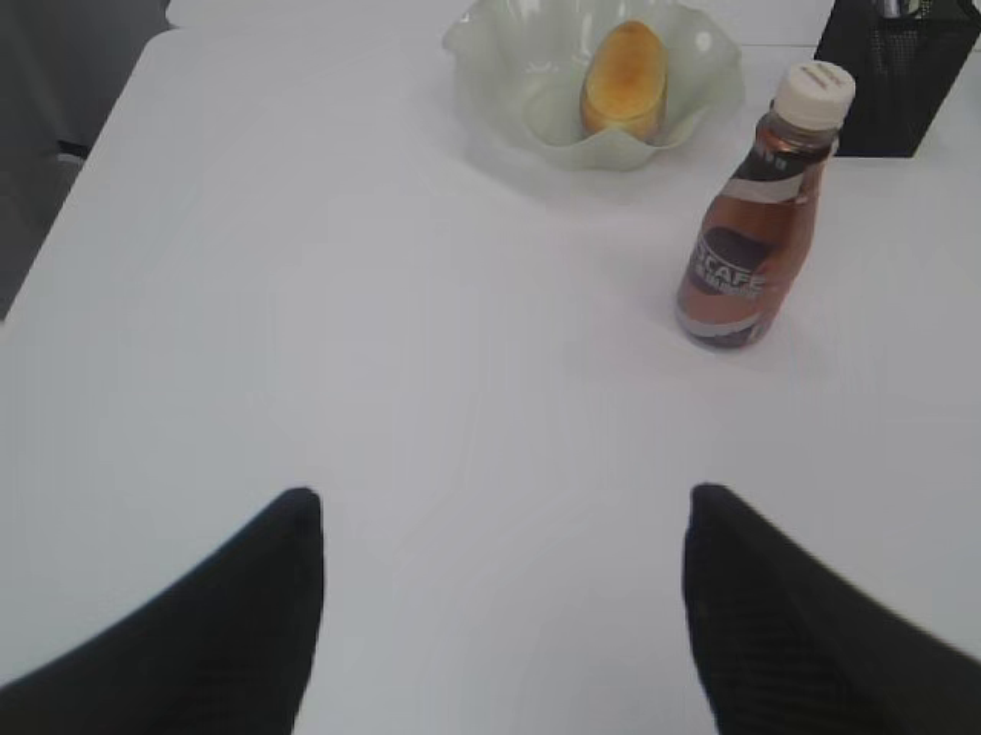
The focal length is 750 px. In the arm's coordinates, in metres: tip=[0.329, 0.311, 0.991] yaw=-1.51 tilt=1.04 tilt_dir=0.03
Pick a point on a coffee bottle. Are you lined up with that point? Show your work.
Coffee bottle: pixel (759, 215)
Going straight down, the gripper lands: below the image
Offset right in the image ≈ 0.133 m
Offset up in the image ≈ 0.228 m
Image right, in the arm's axes = (cos(yaw), sin(yaw)) = (cos(-1.51), sin(-1.51)) = (0.061, -0.998)
Image up, in the arm's axes = (-sin(yaw), cos(yaw)) = (0.998, 0.061)
Move = offset right × image right + offset up × image up = 0.133 × (0.061, -0.998) + 0.228 × (0.998, 0.061) = (0.236, -0.119) m
Goal = tip + move = (0.329, 0.311) + (0.236, -0.119) = (0.565, 0.192) m
Length of the move = √(0.236² + (-0.119)²) = 0.264 m
Lined up (within 0.02 m)? 0.264 ≥ 0.02, so no
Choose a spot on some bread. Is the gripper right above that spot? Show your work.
Bread: pixel (624, 78)
Going straight down, the gripper lands: below the image
Offset right in the image ≈ 0.091 m
Offset up in the image ≈ 0.397 m
Image right, in the arm's axes = (cos(yaw), sin(yaw)) = (cos(-1.51), sin(-1.51)) = (0.061, -0.998)
Image up, in the arm's axes = (-sin(yaw), cos(yaw)) = (0.998, 0.061)
Move = offset right × image right + offset up × image up = 0.091 × (0.061, -0.998) + 0.397 × (0.998, 0.061) = (0.402, -0.067) m
Goal = tip + move = (0.329, 0.311) + (0.402, -0.067) = (0.731, 0.244) m
Length of the move = √(0.402² + (-0.067)²) = 0.408 m
Lined up (within 0.02 m)? 0.408 ≥ 0.02, so no
